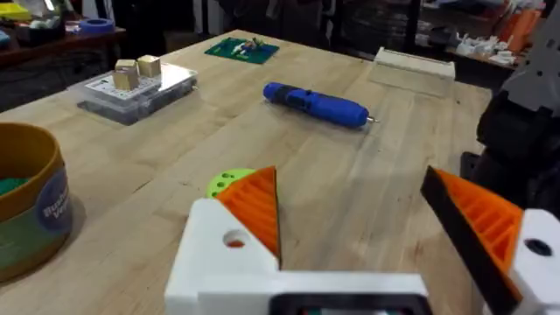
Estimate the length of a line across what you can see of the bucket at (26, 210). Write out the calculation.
Physical span ≈ 13.7 cm
Edges: (36, 127), (36, 267)
Apparent span = 267 − 127 = 140 px
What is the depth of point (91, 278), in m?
0.300
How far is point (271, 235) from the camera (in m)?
0.116
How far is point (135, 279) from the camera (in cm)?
30.4
